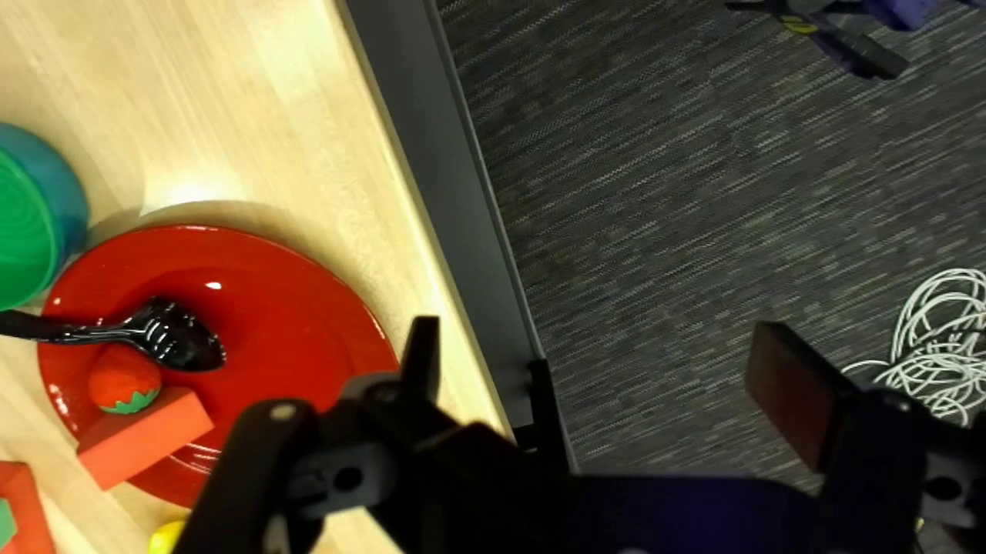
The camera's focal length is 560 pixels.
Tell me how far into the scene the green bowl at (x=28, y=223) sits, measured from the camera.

About 36.7 cm

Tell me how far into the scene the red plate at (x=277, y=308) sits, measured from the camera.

About 40.0 cm

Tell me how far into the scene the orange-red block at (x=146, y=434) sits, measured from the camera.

About 39.7 cm

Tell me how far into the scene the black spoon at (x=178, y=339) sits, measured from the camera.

About 39.1 cm

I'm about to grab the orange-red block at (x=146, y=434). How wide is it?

About 3.8 cm

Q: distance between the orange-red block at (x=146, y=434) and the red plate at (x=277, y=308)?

About 12.7 cm

